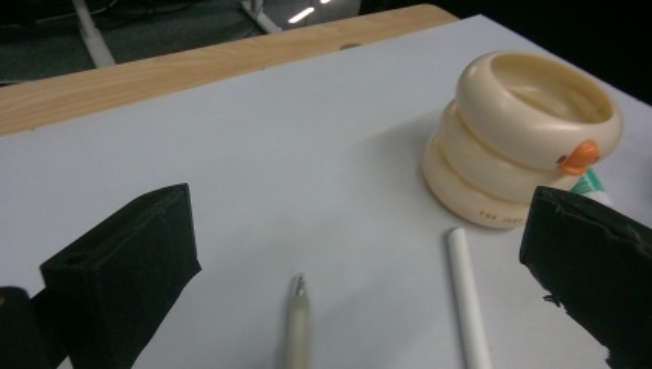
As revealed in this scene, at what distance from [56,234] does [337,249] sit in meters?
0.17

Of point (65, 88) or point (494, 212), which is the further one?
point (65, 88)

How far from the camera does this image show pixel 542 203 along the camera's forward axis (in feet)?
0.27

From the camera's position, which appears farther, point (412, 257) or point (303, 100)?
point (303, 100)

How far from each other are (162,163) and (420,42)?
362 millimetres

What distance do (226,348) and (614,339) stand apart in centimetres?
16.5

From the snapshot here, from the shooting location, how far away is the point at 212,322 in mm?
183

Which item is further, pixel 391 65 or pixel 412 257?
pixel 391 65

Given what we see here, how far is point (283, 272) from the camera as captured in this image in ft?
0.68

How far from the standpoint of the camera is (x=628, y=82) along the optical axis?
69.1 cm

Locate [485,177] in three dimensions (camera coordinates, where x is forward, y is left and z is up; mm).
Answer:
(219, -106, 4)

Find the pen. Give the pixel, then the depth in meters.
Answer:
(297, 323), 0.185 meters

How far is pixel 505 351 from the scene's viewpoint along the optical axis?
0.20 m

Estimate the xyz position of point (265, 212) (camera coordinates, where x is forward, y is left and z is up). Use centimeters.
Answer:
(23.4, 4.2, -2.0)

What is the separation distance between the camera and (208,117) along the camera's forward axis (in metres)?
0.29

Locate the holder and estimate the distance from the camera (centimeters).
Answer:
[522, 145], 19.4 centimeters

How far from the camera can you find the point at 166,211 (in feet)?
0.25

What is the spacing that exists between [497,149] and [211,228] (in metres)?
0.19

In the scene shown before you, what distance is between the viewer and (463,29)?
493mm
